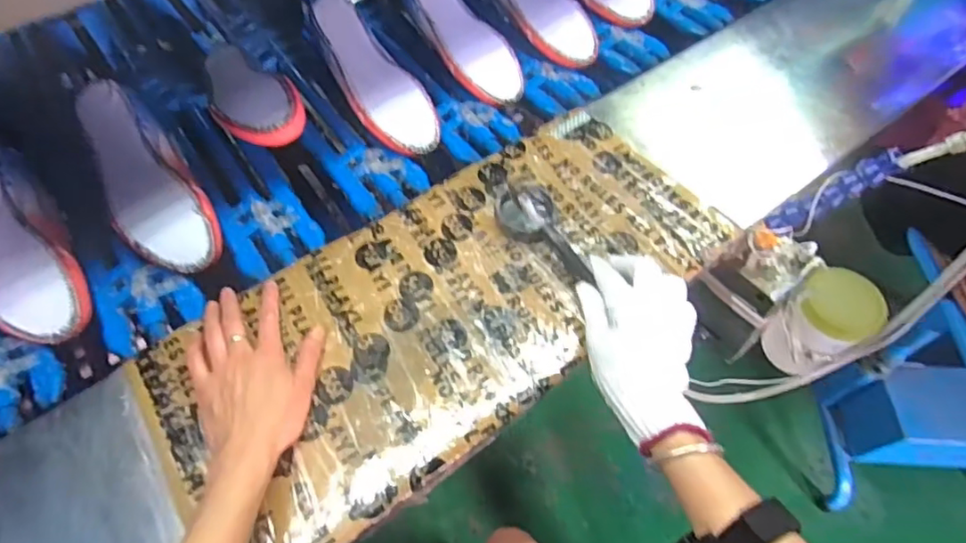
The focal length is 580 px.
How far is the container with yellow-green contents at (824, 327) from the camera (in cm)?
63.5
